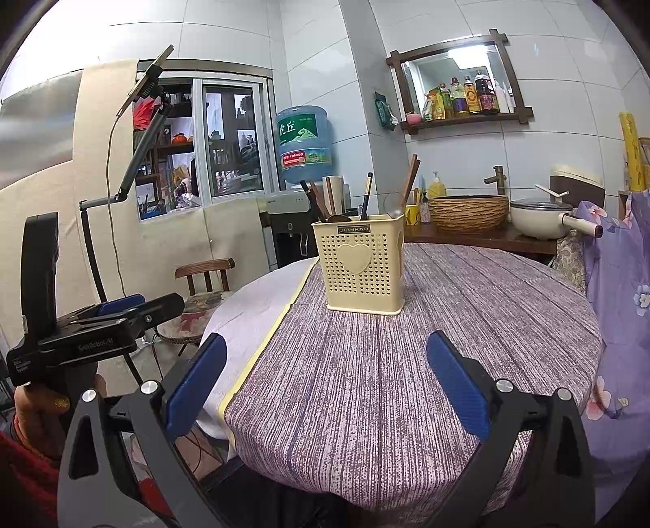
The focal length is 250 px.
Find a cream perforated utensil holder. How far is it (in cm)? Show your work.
Position in the image: (362, 266)
Edge pixels: (320, 265), (402, 264)
Apparent size = √((402 - 320)² + (265 - 264)²) = 82 px
Real size ≈ 13.3 cm
Depth = focal length · real size / apparent size = 250 · 13.3 / 82 = 40.5 cm
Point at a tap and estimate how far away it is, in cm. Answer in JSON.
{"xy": [499, 178], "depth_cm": 92.5}
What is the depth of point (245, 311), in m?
0.471
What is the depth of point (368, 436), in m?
0.175
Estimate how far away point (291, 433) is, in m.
0.188
